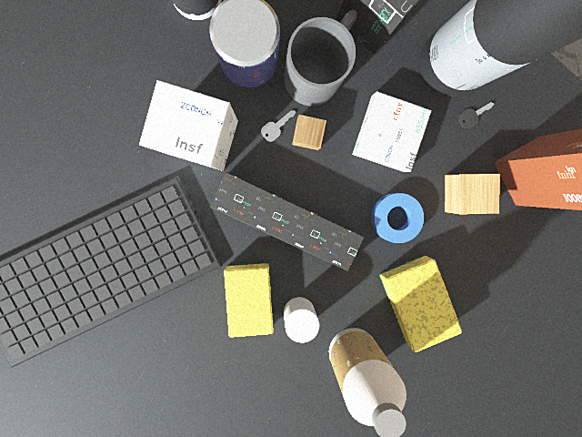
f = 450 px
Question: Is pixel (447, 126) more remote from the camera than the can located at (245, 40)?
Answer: Yes

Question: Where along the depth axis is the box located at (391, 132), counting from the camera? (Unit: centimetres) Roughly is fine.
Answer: 56

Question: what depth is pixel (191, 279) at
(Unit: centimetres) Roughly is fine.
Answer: 58

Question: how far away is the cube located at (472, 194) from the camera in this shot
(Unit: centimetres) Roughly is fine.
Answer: 55

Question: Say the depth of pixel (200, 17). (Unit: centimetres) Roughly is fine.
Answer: 56

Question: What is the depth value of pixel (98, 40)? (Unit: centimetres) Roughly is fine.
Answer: 56

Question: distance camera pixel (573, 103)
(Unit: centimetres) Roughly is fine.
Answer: 60

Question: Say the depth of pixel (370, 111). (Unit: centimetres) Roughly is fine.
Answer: 56

